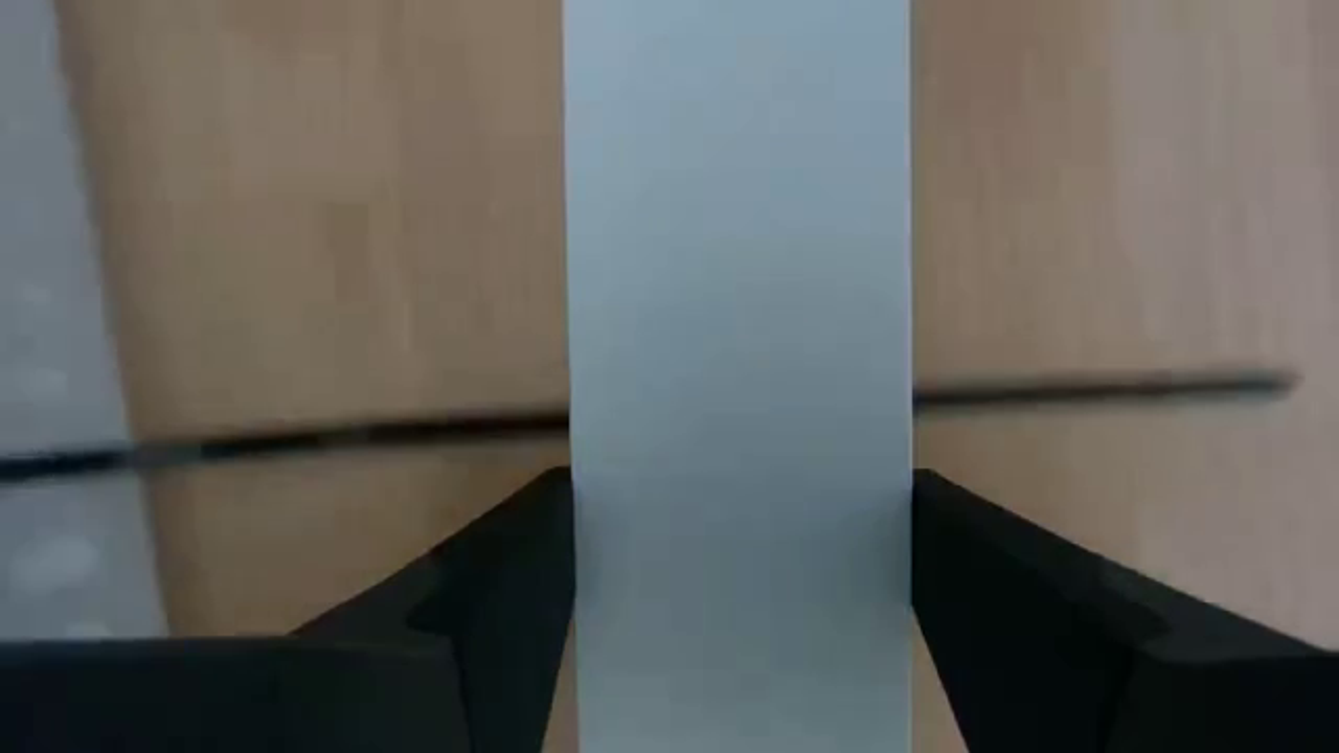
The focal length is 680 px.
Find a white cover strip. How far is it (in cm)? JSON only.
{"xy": [741, 168], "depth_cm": 10.0}
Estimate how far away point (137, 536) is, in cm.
12.2
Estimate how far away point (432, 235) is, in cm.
12.8
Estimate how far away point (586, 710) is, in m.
0.106
